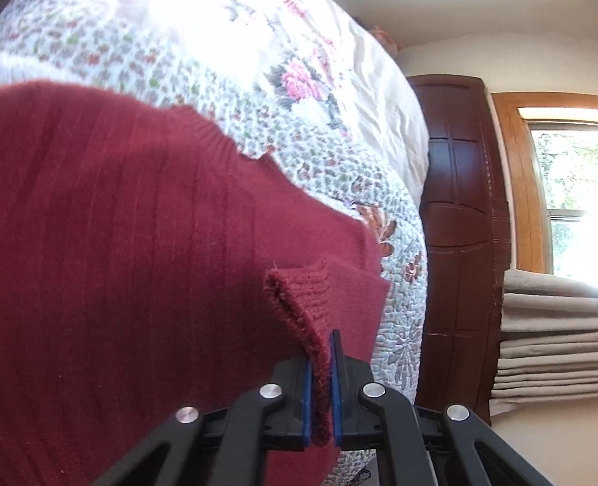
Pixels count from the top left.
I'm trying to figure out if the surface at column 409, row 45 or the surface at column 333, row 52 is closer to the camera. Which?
surface at column 333, row 52
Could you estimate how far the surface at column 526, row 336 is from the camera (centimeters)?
73.3
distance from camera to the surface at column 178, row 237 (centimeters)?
15.0
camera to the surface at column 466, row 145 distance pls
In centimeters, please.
105.8
